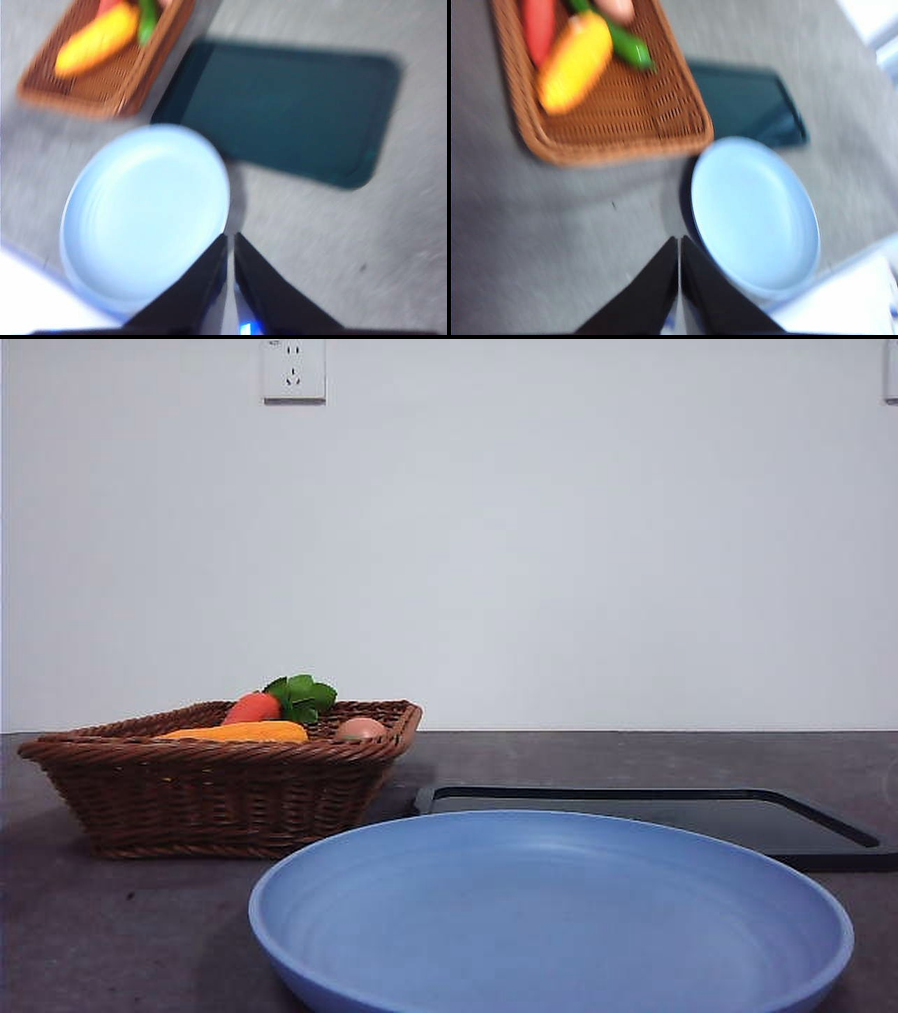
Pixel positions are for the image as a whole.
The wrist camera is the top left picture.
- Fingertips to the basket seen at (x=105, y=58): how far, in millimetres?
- Right now, the basket seen at (x=105, y=58) is 449 mm from the gripper tips.
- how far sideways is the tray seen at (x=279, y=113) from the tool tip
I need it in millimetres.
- With respect to the gripper tips, the lateral displacement of the tray seen at (x=279, y=113) is 56 mm to the right.
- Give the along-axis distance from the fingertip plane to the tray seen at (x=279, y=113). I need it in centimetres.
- Depth-wise, along the approach, the tray seen at (x=279, y=113) lies in front of the fingers by 24.7 cm.
